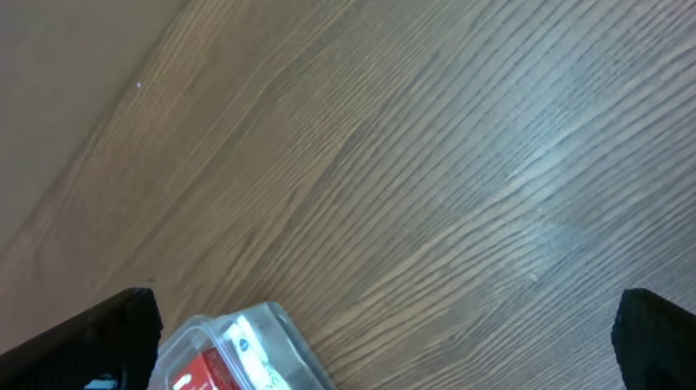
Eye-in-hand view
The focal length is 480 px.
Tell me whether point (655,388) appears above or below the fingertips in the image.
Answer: below
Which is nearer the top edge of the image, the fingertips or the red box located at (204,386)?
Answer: the fingertips
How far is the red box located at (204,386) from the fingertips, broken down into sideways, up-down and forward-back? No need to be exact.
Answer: left: 6 in / down: 12 in / forward: 9 in
